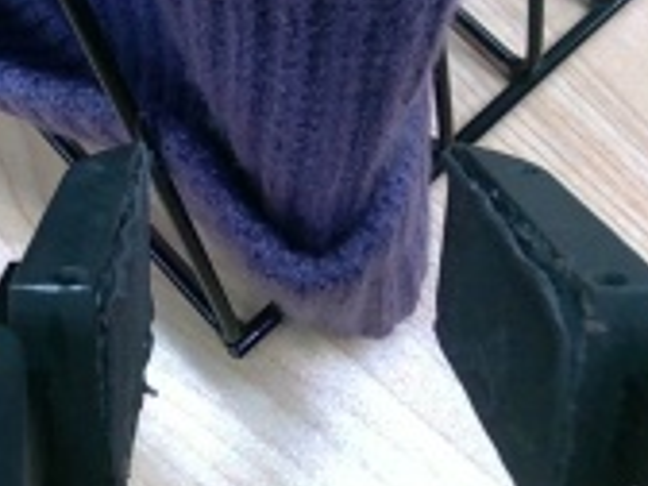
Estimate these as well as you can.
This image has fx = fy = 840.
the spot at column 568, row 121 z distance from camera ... 20.4 centimeters
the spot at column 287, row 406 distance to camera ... 17.5 centimeters
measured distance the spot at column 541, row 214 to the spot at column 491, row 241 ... 0.6 centimeters
